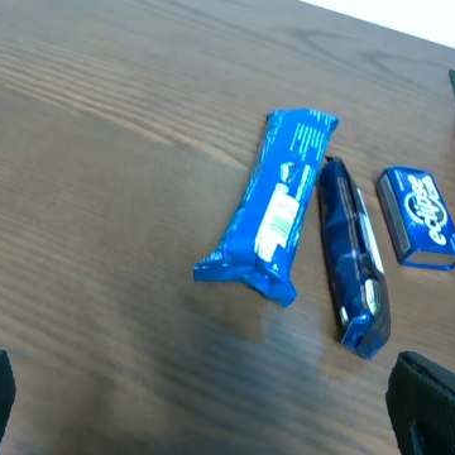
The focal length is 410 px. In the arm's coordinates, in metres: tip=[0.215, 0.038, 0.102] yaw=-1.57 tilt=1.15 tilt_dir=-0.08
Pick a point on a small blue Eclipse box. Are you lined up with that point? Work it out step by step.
Small blue Eclipse box: pixel (429, 247)
Spot straight below the gripper: below the picture
Error right in the picture ≈ 0.169 m
Error up in the picture ≈ 0.125 m
Picture right, in the arm's axes = (cos(yaw), sin(yaw)) = (cos(-1.57), sin(-1.57)) = (0.001, -1.000)
Picture up, in the arm's axes = (-sin(yaw), cos(yaw)) = (1.000, 0.001)
Move = error right × picture right + error up × picture up = 0.169 × (0.001, -1.000) + 0.125 × (1.000, 0.001) = (0.125, -0.169) m
Goal = tip + move = (0.215, 0.038) + (0.125, -0.169) = (0.340, -0.131) m
Distance to move = √(0.125² + (-0.169)²) = 0.210 m
Lined up (within 0.02 m)? 0.210 ≥ 0.02, so no
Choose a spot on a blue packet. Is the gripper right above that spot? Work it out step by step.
Blue packet: pixel (249, 259)
Spot straight below the gripper: below the picture
Error right in the picture ≈ 0.043 m
Error up in the picture ≈ 0.091 m
Picture right, in the arm's axes = (cos(yaw), sin(yaw)) = (cos(-1.57), sin(-1.57)) = (0.001, -1.000)
Picture up, in the arm's axes = (-sin(yaw), cos(yaw)) = (1.000, 0.001)
Move = error right × picture right + error up × picture up = 0.043 × (0.001, -1.000) + 0.091 × (1.000, 0.001) = (0.091, -0.043) m
Goal = tip + move = (0.215, 0.038) + (0.091, -0.043) = (0.306, -0.005) m
Distance to move = √(0.091² + (-0.043)²) = 0.101 m
Lined up (within 0.02 m)? 0.101 ≥ 0.02, so no
